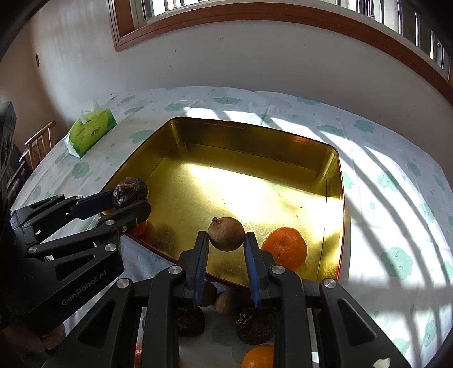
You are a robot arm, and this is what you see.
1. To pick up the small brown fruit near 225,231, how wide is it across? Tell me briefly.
Something like 24 millimetres.
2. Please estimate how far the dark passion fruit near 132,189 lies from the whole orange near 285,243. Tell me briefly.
I'd say 136 millimetres.
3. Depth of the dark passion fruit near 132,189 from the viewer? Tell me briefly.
Maybe 137 millimetres.
